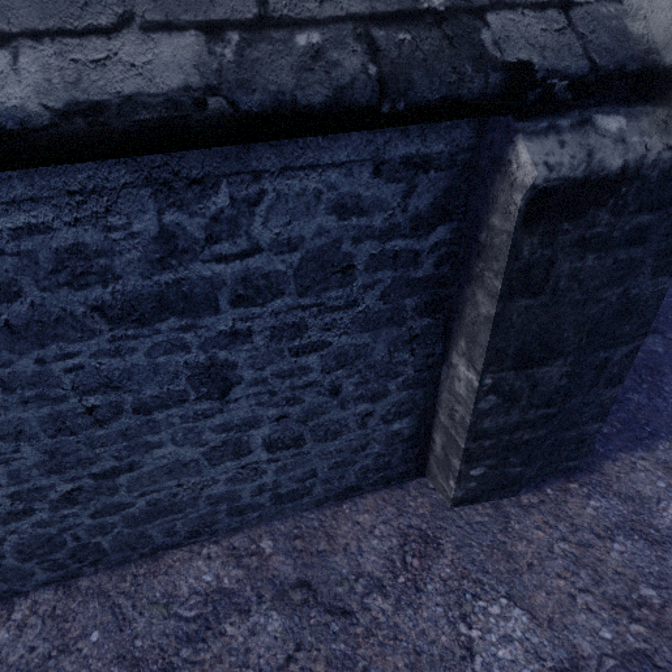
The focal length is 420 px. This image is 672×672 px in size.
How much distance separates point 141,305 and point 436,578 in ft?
8.54

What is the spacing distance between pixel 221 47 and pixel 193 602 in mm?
3165

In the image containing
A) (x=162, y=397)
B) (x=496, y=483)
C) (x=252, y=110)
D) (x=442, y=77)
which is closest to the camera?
(x=252, y=110)

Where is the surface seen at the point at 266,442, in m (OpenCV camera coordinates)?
(-0.47, 0.71, 2.75)

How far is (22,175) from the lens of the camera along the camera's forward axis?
157cm

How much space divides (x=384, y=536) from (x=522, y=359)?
1.66m

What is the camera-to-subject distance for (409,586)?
285 centimetres

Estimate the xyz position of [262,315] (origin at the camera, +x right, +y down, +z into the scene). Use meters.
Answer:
(-0.40, -0.11, 2.22)

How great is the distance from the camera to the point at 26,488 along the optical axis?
232cm

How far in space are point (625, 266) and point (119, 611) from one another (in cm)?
376

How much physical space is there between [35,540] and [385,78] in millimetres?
3270

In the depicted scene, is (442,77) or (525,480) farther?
(525,480)

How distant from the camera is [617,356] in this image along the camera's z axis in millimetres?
2862

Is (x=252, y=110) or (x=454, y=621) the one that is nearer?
(x=252, y=110)

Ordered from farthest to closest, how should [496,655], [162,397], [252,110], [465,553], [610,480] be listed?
[610,480] → [465,553] → [496,655] → [162,397] → [252,110]

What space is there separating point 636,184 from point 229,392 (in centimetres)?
232

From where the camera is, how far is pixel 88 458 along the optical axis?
7.70ft

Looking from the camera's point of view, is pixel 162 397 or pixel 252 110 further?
pixel 162 397

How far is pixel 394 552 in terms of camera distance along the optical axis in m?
3.04

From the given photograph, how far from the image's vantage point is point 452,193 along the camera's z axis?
2211 mm

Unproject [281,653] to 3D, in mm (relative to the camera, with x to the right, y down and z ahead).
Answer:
(-343, 1944, 2523)

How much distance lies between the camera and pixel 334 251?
2161mm

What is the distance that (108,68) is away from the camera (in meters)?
1.43
